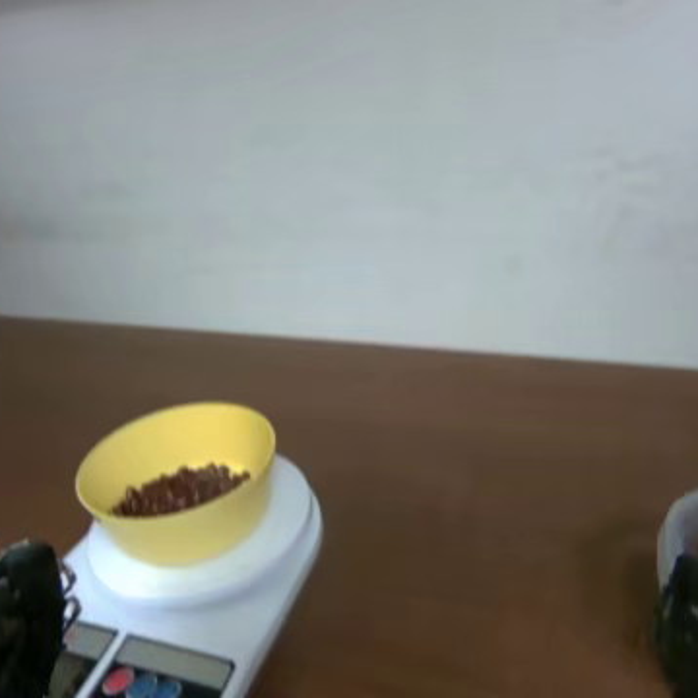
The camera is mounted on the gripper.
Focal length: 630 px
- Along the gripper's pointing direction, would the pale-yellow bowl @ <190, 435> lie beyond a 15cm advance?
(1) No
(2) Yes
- (2)
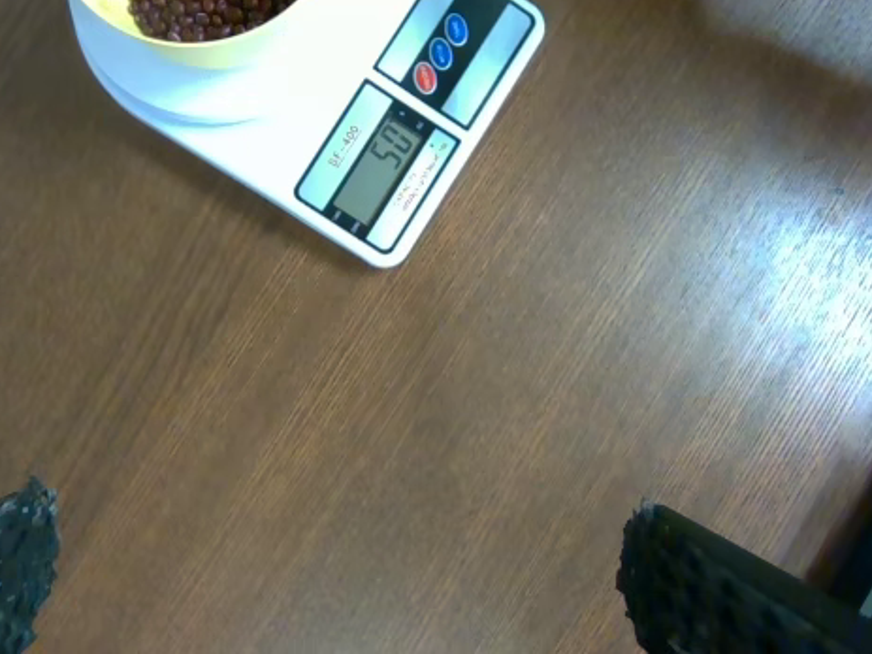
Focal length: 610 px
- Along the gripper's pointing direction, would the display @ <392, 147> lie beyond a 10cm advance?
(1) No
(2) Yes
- (2)
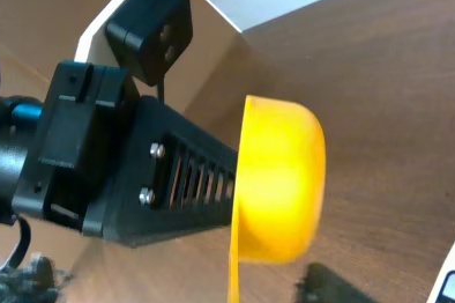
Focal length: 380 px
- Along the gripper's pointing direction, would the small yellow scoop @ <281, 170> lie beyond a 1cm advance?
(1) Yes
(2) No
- (1)
